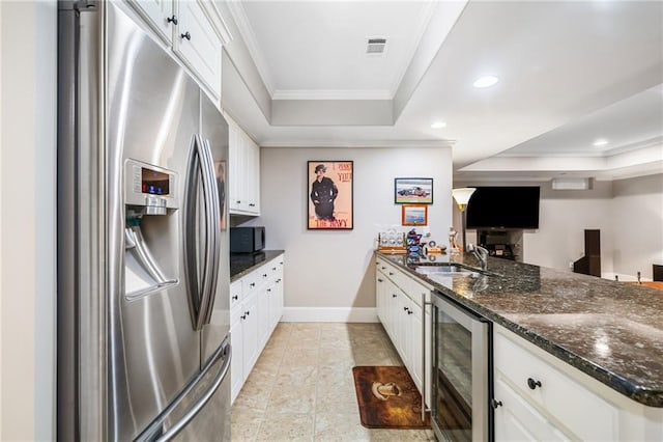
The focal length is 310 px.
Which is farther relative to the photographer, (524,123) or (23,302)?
(524,123)

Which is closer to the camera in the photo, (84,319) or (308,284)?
(84,319)

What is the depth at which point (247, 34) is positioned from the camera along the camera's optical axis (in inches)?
88.2

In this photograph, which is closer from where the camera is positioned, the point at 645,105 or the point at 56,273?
the point at 56,273

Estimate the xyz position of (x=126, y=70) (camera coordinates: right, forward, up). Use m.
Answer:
(-0.51, 0.77, 0.38)

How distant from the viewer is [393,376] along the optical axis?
98.8 inches

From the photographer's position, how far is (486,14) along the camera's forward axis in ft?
5.04

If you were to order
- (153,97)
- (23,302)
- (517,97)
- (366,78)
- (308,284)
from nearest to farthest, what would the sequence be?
(23,302) < (153,97) < (517,97) < (366,78) < (308,284)

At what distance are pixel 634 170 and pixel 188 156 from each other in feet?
24.6

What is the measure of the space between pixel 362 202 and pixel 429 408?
2595mm

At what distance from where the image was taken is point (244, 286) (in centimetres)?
222

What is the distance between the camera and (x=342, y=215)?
13.3 ft

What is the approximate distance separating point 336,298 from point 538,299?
295 centimetres

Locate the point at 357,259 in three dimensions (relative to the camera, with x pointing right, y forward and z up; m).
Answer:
(0.35, 4.05, -0.51)

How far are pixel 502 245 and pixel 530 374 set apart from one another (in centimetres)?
694

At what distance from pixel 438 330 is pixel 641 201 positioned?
755 cm

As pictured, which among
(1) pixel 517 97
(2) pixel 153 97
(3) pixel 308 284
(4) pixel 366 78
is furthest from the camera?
(3) pixel 308 284

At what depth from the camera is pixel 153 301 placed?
86 cm

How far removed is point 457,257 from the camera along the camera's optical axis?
301cm

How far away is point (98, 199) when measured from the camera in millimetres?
703

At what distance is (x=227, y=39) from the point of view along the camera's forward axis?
5.72 feet

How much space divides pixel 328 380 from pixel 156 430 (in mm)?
1795

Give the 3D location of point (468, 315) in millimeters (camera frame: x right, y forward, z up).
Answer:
(568, 1268, -392)
